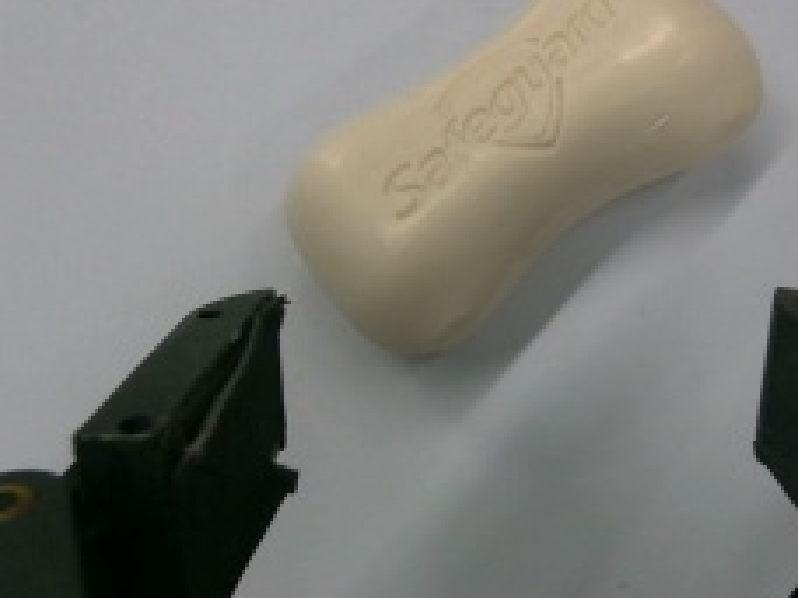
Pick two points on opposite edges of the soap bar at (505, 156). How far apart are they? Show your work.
Actual span ≈ 8.9 cm
Edges: (327, 286), (715, 5)
Apparent span = √((715 − 327)² + (286 − 5)²) = 479 px
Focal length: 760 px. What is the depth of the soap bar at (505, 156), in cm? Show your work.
Distance from the camera = focal length × actual span / apparent span = 760 × 8.9 / 479 = 14.1 cm
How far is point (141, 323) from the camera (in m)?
0.173
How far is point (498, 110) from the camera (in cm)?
13.5
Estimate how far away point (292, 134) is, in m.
0.182
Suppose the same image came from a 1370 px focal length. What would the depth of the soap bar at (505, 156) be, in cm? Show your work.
Distance from the camera = focal length × actual span / apparent span = 1370 × 8.9 / 479 = 25.5 cm
